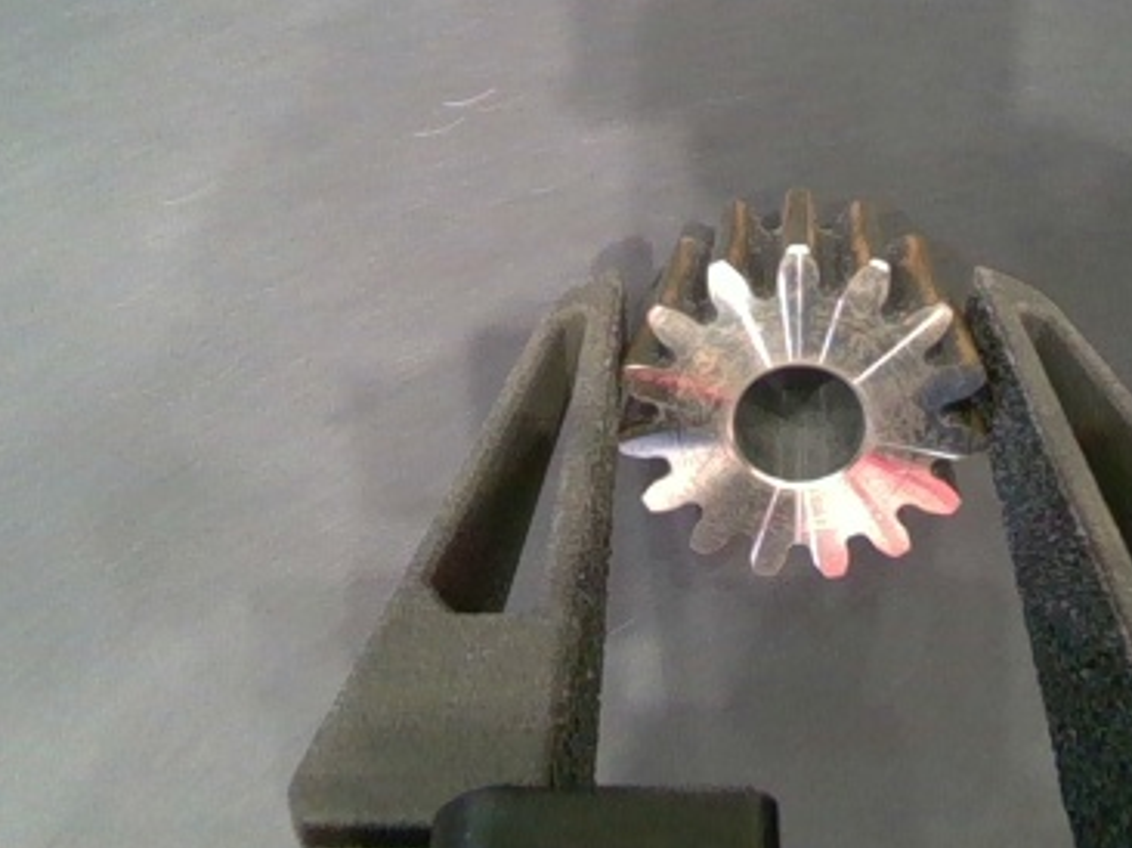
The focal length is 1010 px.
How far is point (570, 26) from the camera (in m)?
0.14
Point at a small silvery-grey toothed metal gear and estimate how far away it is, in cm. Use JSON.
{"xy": [799, 394], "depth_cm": 11.5}
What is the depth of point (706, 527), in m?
0.12
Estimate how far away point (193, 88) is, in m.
0.14
